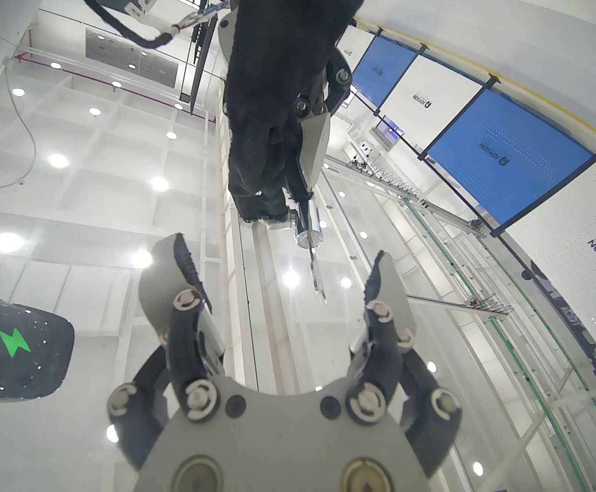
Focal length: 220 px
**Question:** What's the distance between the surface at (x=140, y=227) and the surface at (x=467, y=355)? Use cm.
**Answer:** 774.4 cm

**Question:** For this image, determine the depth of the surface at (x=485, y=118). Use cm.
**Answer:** 236.9 cm

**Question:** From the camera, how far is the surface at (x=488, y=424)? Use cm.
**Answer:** 403.1 cm

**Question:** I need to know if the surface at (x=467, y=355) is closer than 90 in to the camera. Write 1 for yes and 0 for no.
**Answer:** 0

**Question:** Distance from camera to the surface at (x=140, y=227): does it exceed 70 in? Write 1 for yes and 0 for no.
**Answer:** 1

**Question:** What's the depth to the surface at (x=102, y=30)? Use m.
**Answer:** 4.489 m

